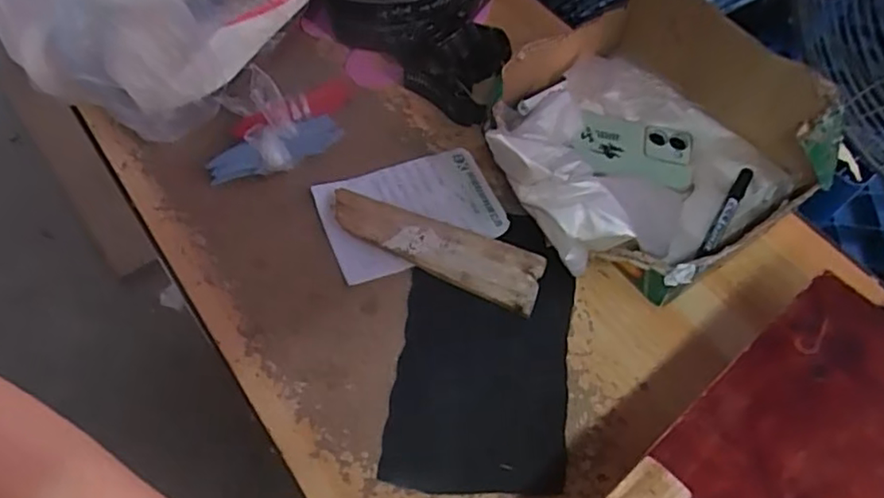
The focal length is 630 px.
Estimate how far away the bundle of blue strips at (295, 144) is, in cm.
68.7
